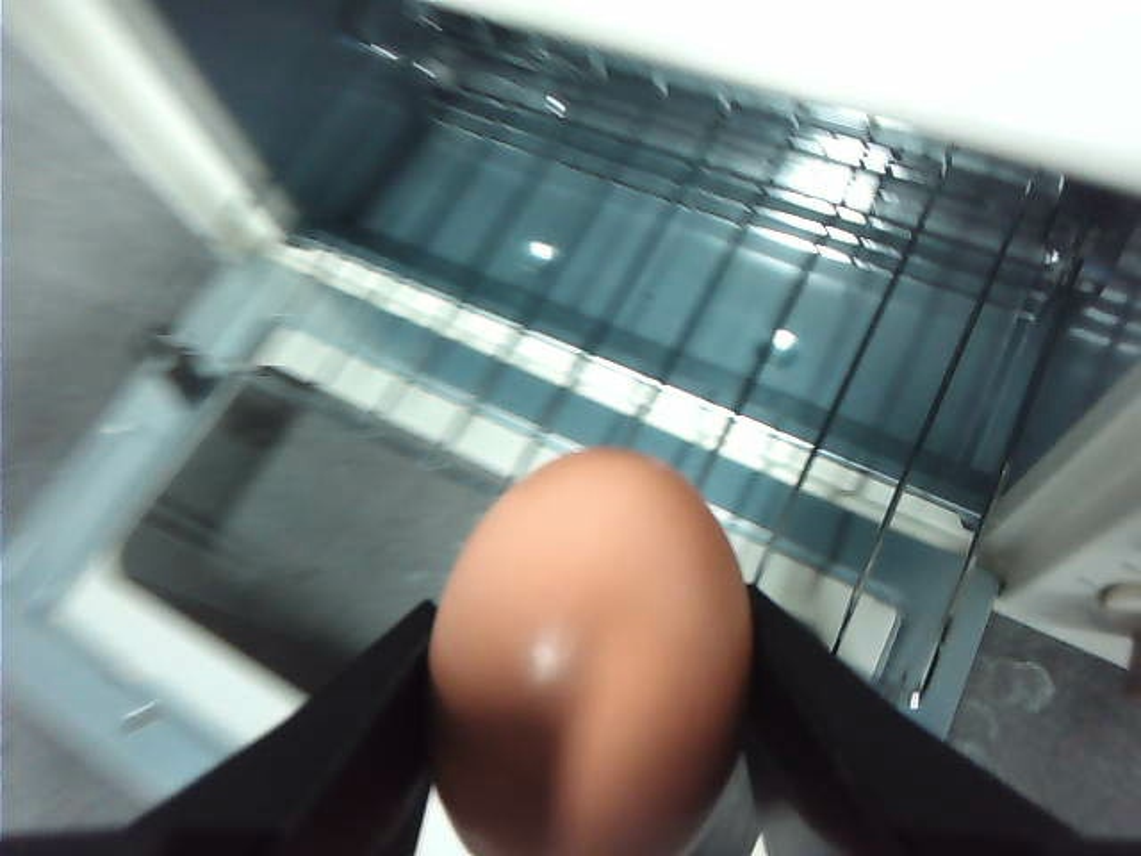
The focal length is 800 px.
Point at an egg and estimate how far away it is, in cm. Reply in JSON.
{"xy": [592, 650], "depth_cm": 8.7}
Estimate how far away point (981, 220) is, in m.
0.301
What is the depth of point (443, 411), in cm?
31.7
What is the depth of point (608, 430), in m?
0.281
